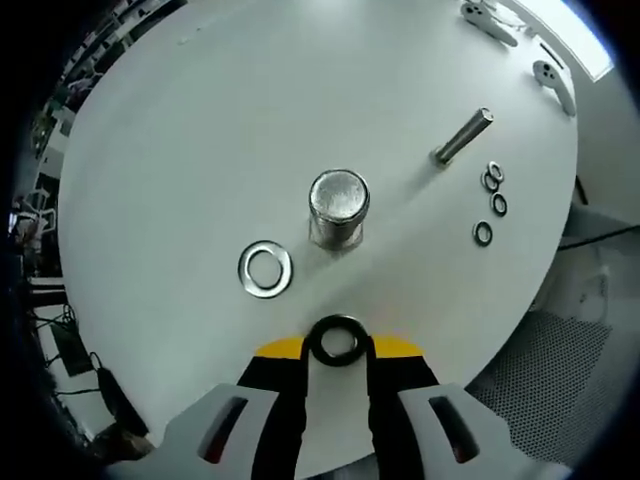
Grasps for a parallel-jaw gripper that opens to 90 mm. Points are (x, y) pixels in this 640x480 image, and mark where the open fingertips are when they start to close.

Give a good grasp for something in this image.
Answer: [[290, 212], [382, 222]]

